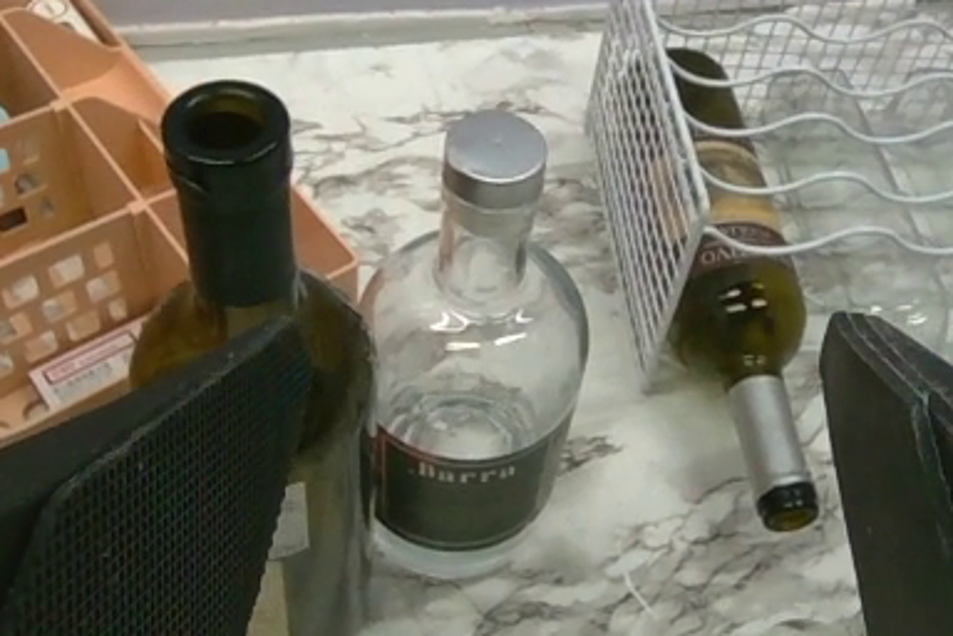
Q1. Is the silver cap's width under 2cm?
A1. no

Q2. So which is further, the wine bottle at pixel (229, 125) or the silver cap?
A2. the silver cap

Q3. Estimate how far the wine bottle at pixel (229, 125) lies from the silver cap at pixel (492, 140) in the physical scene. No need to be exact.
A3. about 10cm

